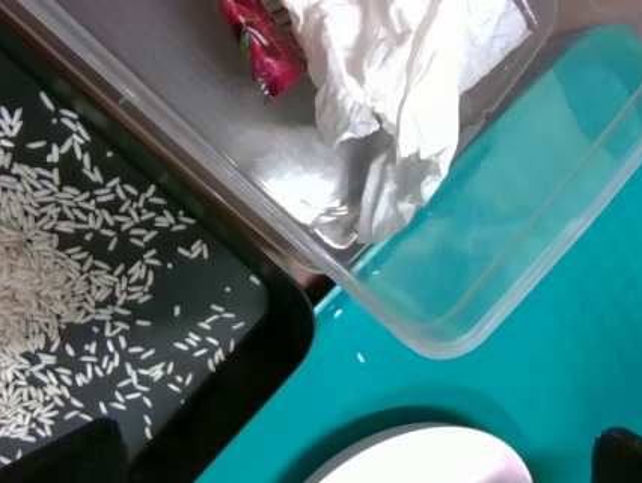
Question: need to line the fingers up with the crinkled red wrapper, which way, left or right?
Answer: left

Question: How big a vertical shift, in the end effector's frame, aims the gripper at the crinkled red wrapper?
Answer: up by 6.8 centimetres

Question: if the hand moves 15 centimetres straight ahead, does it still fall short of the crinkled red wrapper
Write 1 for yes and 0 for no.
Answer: 0

